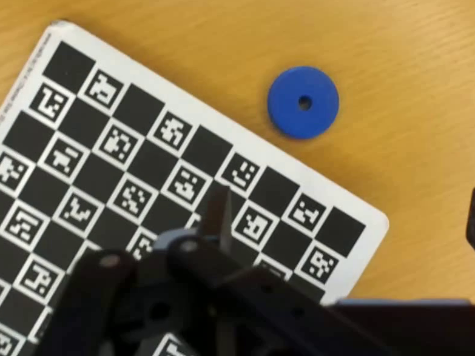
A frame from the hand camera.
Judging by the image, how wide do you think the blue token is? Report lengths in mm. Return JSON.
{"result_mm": 37}
